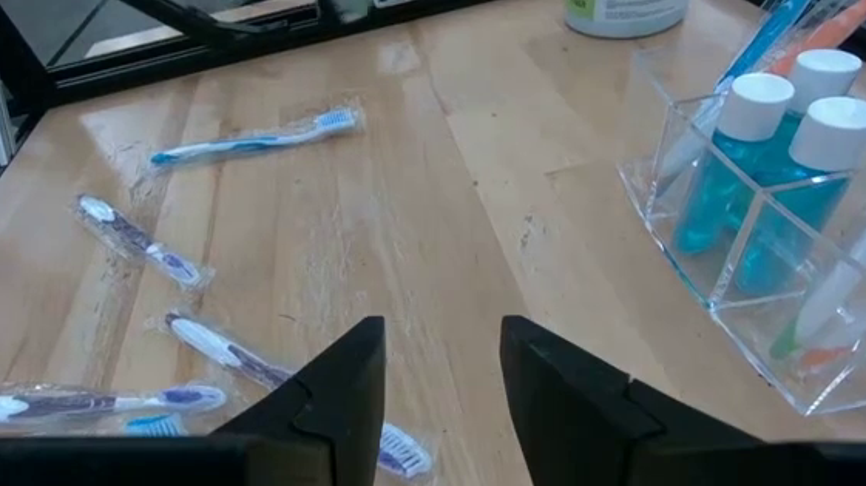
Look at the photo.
### How far vertically does the toothbrush located at [335, 122] sit from the gripper's forward line, in the gripper's own frame? In inches, please.
Up by 0.3 in.

### lateral delta fingertips to the toothbrush located at [335, 122]
In inches, please.
Left by 2.3 in.

### How far ahead of the fingertips, along the gripper's axis, is the toothbrush located at [335, 122]? In inches, please.
12.9 in.

